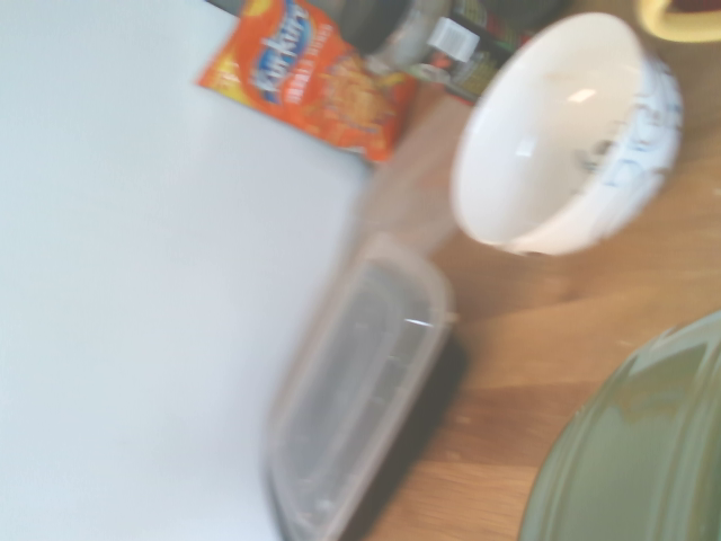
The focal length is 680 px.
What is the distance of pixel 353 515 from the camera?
49.2 centimetres

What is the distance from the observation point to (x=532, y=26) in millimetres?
500

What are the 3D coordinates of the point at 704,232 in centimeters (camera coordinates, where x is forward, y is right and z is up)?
(36.8, 18.4, 2.1)

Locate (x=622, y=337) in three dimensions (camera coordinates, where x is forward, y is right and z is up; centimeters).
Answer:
(38.8, 14.8, -3.7)

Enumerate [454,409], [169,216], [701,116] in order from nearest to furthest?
1. [701,116]
2. [454,409]
3. [169,216]

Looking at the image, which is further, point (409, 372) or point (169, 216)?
point (169, 216)

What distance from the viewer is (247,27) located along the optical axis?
66.5 cm

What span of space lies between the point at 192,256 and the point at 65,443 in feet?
0.623

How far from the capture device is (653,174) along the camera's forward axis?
1.189 feet

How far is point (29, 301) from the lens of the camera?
0.544 metres

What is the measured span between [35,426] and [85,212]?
0.179 metres

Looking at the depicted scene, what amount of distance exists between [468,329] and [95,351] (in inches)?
11.97

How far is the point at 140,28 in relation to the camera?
2.118ft

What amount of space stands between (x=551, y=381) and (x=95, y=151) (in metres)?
0.427

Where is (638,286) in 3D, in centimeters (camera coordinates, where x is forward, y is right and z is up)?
(39.1, 15.8, -0.8)

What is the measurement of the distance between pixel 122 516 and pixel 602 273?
412 mm

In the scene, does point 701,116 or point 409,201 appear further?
point 409,201

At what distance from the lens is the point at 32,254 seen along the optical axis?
55.2cm

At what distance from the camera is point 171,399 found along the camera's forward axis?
0.594 meters

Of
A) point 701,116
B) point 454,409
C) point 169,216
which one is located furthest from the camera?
point 169,216

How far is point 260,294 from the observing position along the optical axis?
664 mm

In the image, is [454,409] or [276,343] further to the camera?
[276,343]

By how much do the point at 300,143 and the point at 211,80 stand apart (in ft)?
0.362
